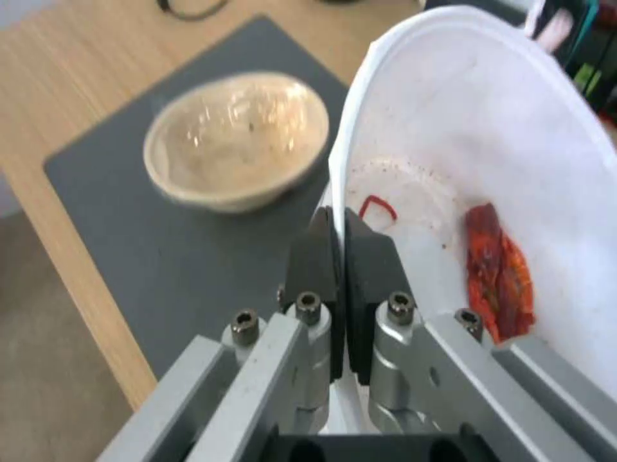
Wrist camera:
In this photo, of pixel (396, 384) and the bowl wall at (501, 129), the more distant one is the bowl wall at (501, 129).
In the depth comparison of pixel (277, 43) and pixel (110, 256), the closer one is pixel (110, 256).
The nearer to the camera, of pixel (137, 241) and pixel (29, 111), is pixel (137, 241).
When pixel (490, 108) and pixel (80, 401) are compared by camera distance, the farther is pixel (80, 401).
